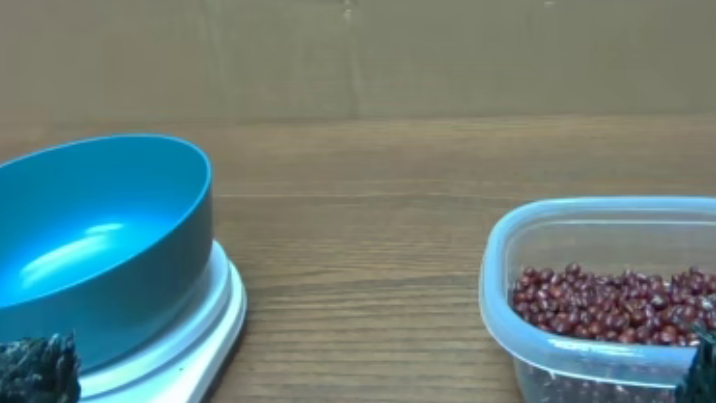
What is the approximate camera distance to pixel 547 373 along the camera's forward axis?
0.265 metres

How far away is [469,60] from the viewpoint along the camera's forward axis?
1.960ft

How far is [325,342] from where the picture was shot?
375 millimetres

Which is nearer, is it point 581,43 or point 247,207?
point 247,207

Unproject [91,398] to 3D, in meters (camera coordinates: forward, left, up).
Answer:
(0.324, 0.131, -0.096)

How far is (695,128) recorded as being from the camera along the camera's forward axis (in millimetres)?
546

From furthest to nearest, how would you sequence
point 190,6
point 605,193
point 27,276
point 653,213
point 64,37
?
1. point 64,37
2. point 190,6
3. point 605,193
4. point 27,276
5. point 653,213

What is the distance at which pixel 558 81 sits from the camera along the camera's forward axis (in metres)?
0.587

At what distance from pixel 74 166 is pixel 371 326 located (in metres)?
0.216

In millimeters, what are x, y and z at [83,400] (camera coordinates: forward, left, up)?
(323, 134, -97)

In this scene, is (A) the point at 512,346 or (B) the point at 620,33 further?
(B) the point at 620,33

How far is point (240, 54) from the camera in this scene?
0.653 meters

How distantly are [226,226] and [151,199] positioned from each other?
9.5 cm

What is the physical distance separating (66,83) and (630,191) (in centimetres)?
61.2

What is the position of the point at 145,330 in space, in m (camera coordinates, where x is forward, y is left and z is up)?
(0.319, 0.104, -0.063)

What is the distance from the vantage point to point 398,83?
2.057 ft

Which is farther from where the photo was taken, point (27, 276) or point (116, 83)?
point (116, 83)

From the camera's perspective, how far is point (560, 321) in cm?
29.9

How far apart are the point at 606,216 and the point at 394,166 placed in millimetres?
247

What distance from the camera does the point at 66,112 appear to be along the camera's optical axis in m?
0.743

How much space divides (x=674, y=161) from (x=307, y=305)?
1.056 feet

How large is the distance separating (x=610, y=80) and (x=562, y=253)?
0.303m

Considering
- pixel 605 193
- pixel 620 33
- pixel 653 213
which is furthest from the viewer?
pixel 620 33
